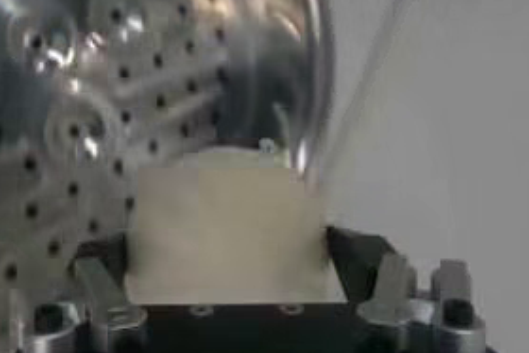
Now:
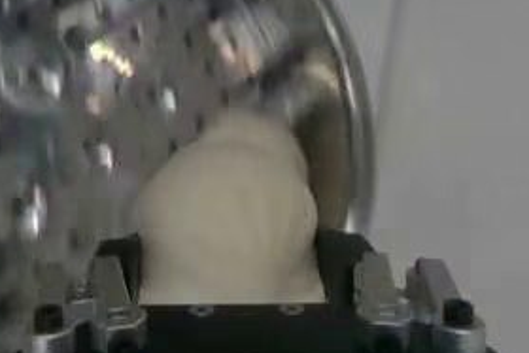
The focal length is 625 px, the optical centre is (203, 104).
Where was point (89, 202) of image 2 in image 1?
[22, 100]
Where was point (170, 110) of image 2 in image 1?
[132, 36]
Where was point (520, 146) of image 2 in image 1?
[470, 187]
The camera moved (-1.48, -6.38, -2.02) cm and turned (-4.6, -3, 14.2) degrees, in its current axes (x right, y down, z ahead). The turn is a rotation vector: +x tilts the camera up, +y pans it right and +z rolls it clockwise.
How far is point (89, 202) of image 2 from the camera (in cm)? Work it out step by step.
In image 1: (22, 100)
Lens distortion: small
With the camera's turn undone = (22, 100) rotated by (4.6, 3, -14.2) degrees = (55, 91)
Disparity in y = 91 - 202 = -111 px
Pixels from centre = 91 - 104 = -13 px
Depth = (focal length · move down - pixels from centre · move ahead) / disparity = (625 · (-6.38) - (-13) · (-2.02)) / (-111) = (-3987.5 - 26.26) / (-111) = -4013.76 / (-111) = 36.2 cm
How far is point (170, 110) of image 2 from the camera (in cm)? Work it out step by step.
In image 1: (132, 36)
Lens distortion: small
With the camera's turn undone = (132, 36) rotated by (4.6, 3, -14.2) degrees = (143, 1)
Disparity in y = 1 - 110 = -109 px
Pixels from centre = 1 - 104 = -103 px
Depth = (focal length · move down - pixels from centre · move ahead) / disparity = (625 · (-6.38) - (-103) · (-2.02)) / (-109) = (-3987.5 - 208.06) / (-109) = -4195.56 / (-109) = 38.5 cm
